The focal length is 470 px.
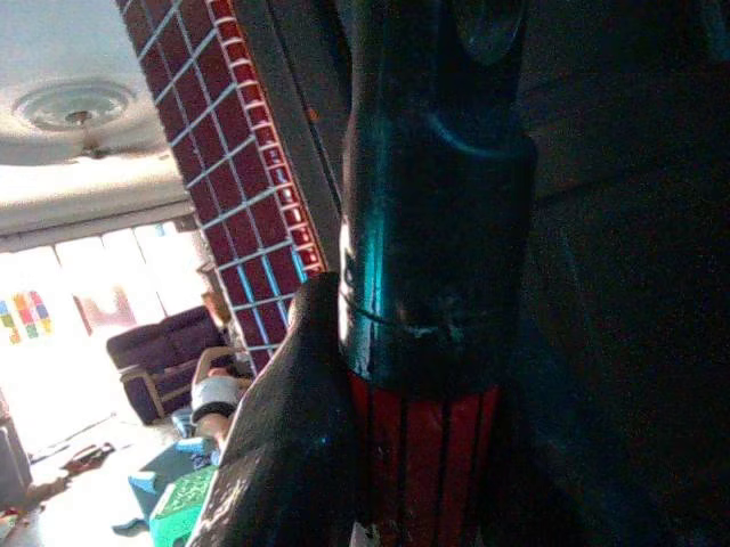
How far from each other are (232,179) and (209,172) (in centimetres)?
4.5

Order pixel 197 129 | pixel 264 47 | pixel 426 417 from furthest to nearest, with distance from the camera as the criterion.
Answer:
pixel 197 129 > pixel 264 47 > pixel 426 417

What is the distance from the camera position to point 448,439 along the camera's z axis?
0.195ft

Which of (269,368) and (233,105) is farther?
(233,105)

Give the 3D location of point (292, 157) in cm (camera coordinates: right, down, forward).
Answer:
(-7.0, -10.9, 44.6)

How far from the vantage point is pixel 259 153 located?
0.460 meters

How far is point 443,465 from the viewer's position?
61 millimetres

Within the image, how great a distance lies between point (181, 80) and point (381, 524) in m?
0.557

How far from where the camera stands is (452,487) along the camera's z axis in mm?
63

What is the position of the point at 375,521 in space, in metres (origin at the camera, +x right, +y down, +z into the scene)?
(0.002, 0.038, 0.069)

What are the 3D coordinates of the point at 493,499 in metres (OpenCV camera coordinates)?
(0.017, 0.030, 0.061)

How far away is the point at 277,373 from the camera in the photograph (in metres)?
0.064

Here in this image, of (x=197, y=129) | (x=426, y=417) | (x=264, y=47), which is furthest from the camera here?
(x=197, y=129)

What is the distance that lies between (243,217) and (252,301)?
9.8 cm

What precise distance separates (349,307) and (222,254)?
51.8cm

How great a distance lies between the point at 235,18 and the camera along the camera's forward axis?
447mm

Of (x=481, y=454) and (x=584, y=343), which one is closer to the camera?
(x=481, y=454)

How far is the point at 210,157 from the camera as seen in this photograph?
519 millimetres

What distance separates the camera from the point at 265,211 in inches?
18.70

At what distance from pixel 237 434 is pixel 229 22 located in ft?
1.586

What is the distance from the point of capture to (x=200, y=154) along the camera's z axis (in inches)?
20.92

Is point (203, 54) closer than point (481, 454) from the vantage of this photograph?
No
